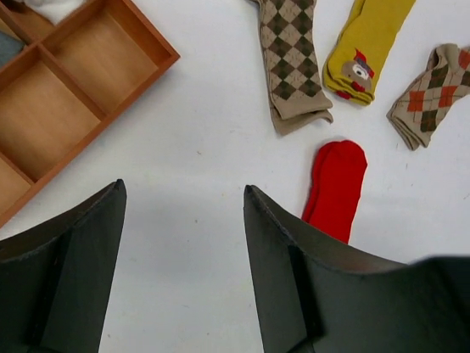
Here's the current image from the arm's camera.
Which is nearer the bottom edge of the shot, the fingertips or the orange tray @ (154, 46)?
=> the fingertips
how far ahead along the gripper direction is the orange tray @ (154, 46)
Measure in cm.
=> 20.4
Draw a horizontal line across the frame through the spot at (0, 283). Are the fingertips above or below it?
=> above
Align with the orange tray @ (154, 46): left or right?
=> left
